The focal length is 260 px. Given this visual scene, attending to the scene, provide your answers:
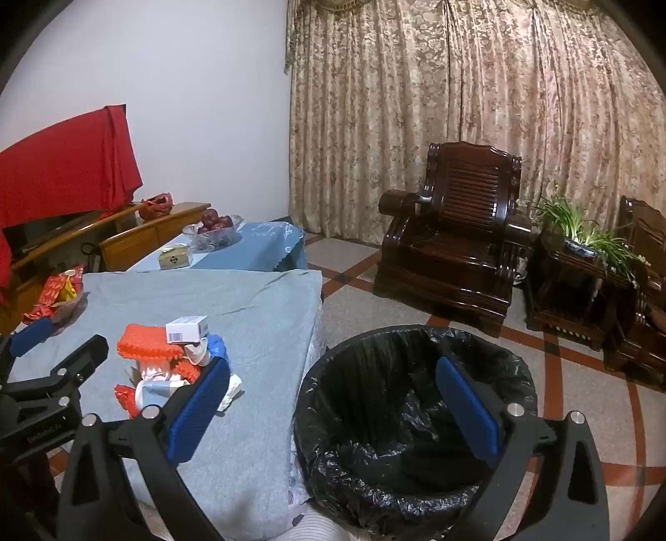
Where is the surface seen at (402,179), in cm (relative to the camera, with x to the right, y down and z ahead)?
(59.3, -89.1, 201.2)

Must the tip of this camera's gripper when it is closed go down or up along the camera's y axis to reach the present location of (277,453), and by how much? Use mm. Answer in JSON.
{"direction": "down", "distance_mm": 171}

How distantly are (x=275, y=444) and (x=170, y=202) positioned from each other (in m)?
1.66

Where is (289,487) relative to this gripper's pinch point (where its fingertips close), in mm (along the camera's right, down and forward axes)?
(-51, 197, 94)

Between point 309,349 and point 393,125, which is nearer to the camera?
point 309,349

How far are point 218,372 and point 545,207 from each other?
1831 millimetres

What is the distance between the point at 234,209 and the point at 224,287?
182.6cm

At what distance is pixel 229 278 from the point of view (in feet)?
2.26

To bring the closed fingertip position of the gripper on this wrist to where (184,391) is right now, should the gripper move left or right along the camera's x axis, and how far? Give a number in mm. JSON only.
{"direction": "left", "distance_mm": 60}

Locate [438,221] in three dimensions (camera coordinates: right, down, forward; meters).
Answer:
(0.749, -0.444, 1.666)

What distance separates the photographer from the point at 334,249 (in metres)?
2.28

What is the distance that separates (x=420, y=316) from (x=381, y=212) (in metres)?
0.62

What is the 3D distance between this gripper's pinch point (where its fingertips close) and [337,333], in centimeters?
112.7

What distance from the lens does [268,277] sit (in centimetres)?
68.2

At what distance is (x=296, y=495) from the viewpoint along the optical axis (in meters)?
0.23

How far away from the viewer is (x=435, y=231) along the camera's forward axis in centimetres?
162.8

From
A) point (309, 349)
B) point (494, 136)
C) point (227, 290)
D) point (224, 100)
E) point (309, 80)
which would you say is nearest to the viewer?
point (309, 349)

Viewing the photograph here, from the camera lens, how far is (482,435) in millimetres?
66

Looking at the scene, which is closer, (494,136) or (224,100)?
(494,136)

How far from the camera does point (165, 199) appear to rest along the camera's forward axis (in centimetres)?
135.8

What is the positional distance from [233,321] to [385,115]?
212.0 cm

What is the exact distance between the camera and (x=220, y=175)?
1.96 meters

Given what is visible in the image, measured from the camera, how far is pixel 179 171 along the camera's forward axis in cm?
161.6

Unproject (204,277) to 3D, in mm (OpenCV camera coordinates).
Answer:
(-383, -18, 696)

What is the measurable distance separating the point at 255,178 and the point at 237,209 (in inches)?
14.69

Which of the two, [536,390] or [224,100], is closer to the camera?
[536,390]

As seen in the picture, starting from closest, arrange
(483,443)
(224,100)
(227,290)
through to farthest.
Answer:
(483,443) < (227,290) < (224,100)
